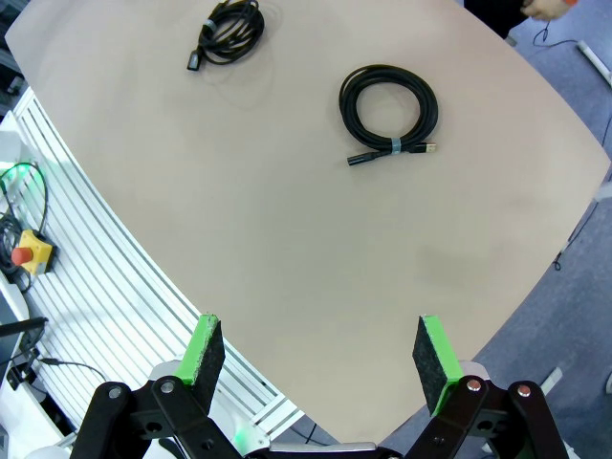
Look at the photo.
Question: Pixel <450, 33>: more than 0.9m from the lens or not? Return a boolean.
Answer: false

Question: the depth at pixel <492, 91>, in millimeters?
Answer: 409mm

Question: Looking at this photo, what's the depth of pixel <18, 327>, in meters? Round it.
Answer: 0.50m

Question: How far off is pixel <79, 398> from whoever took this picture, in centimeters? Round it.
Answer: 63cm

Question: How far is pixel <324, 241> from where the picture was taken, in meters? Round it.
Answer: 0.43m

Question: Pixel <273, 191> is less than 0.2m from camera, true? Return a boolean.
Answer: false

